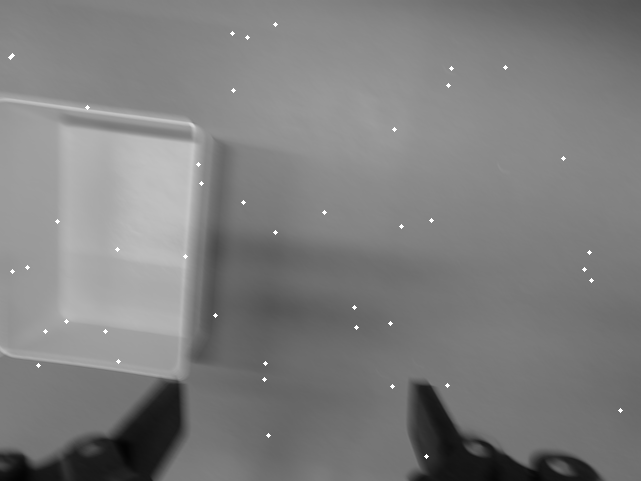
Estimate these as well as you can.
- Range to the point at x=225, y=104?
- 522 mm
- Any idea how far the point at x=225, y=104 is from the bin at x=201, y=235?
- 180 mm
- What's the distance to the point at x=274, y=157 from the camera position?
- 534 mm
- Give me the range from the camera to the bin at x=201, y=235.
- 505 mm
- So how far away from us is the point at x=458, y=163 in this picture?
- 527 mm
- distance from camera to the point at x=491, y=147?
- 521 mm
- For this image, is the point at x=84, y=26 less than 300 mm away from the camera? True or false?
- False
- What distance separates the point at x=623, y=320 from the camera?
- 561 mm
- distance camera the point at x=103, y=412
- 621 mm
